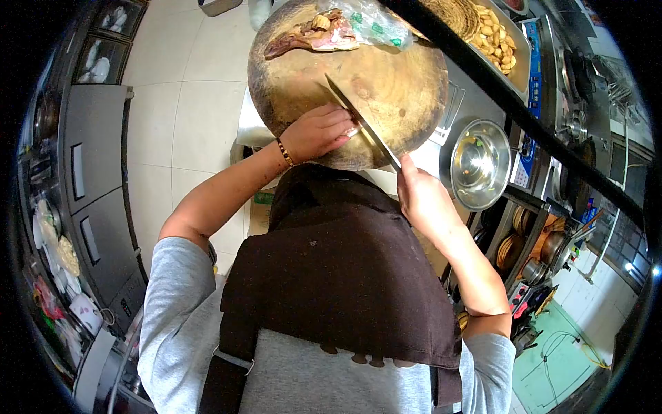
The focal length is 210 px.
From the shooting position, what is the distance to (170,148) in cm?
101.9

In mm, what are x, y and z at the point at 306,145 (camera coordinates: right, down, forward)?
(-49, -102, 324)

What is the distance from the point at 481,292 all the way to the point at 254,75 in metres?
0.53

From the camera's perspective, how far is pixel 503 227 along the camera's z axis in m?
1.13

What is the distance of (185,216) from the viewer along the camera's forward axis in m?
0.25

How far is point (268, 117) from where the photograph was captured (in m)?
0.35

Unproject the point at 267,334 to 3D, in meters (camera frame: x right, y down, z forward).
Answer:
(-0.057, 0.103, 0.146)

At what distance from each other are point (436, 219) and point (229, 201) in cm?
29.9

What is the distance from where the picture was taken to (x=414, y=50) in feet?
1.08

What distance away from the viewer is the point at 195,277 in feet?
0.66

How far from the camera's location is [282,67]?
1.023 ft

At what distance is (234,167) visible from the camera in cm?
29.6

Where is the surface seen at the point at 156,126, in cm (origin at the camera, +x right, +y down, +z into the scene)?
(-118.5, -54.8, 92.3)

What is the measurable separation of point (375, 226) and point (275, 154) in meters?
0.19

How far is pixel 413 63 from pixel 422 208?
317 mm

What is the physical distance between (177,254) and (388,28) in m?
0.47

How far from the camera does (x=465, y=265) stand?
0.25 m
